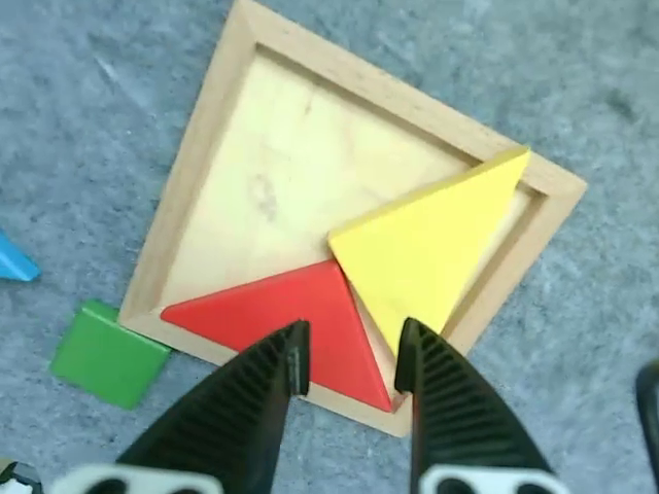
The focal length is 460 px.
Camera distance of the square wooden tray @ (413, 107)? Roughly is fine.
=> 0.14 m
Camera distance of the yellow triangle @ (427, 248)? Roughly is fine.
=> 0.16 m
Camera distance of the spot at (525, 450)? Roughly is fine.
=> 0.08 m
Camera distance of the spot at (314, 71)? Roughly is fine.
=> 0.14 m
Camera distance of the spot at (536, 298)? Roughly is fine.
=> 0.17 m
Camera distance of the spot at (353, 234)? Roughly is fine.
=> 0.15 m
